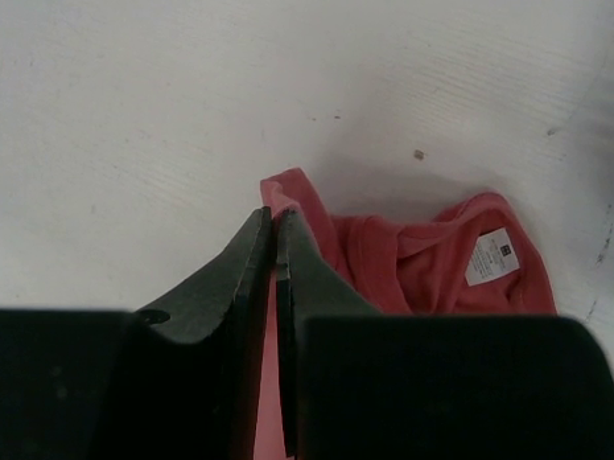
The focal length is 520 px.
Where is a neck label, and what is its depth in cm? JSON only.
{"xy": [491, 257], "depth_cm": 30.0}
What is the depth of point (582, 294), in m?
0.285
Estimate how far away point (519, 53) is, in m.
0.285
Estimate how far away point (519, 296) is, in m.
0.295
